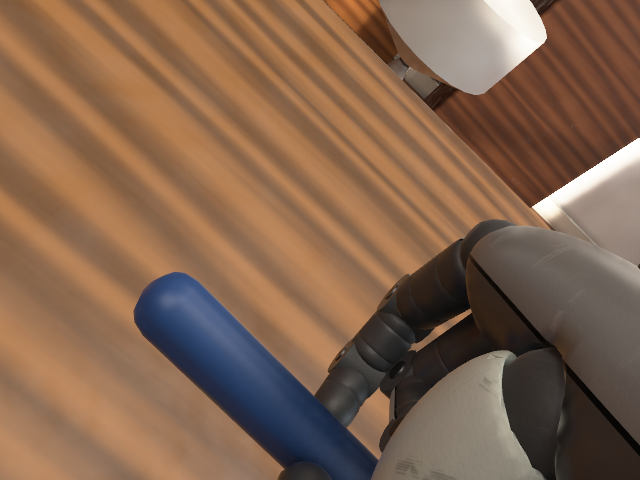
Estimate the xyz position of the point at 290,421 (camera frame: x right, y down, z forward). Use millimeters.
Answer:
(-7, 40, 128)

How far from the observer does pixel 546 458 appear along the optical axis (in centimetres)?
7.0

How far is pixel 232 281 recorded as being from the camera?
333 millimetres

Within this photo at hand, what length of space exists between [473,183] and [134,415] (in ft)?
1.44

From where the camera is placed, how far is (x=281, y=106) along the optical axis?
45.5cm

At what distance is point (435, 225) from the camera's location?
0.51 metres

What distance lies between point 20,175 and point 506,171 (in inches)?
82.30

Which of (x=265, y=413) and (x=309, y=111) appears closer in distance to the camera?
(x=265, y=413)

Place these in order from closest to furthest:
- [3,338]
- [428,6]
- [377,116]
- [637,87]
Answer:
[3,338]
[377,116]
[428,6]
[637,87]

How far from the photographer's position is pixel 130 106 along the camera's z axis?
0.35m

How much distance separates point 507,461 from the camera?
70 mm

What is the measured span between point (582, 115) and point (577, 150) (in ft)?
0.43

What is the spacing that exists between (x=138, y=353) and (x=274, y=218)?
14.0 centimetres

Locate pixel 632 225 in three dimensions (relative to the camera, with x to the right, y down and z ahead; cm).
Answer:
(145.2, -6.7, 269.0)

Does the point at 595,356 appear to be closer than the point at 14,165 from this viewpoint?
Yes

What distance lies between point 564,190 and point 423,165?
2.40 metres

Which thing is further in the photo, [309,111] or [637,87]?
[637,87]

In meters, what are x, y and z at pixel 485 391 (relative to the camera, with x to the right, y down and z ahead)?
(0.021, 0.019, 0.074)

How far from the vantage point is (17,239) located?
0.27 meters

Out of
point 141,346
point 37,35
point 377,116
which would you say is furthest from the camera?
point 377,116

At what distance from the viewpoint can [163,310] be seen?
0.12 metres

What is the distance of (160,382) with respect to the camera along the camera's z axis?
0.899 ft

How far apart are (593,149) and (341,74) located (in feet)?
5.78
